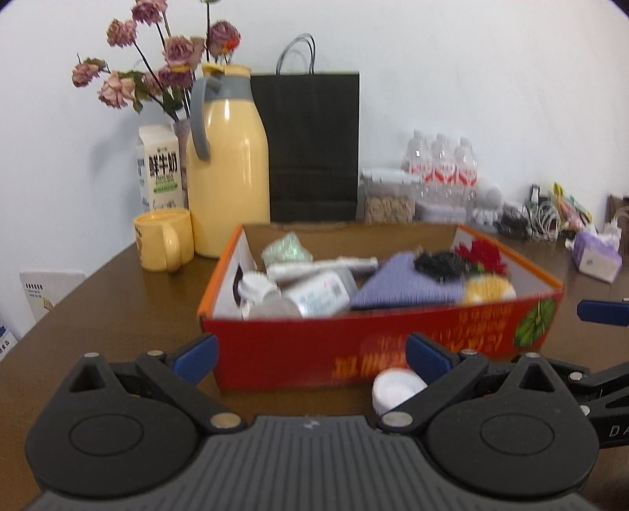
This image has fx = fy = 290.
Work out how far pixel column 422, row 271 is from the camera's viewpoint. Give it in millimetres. 277 mm
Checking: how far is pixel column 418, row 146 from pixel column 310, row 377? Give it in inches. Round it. 24 in
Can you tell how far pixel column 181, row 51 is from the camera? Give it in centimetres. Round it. 36 cm
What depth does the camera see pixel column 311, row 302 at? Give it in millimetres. 230 mm
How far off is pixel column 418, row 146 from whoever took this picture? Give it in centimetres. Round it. 62 cm
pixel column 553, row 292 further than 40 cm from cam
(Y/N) N
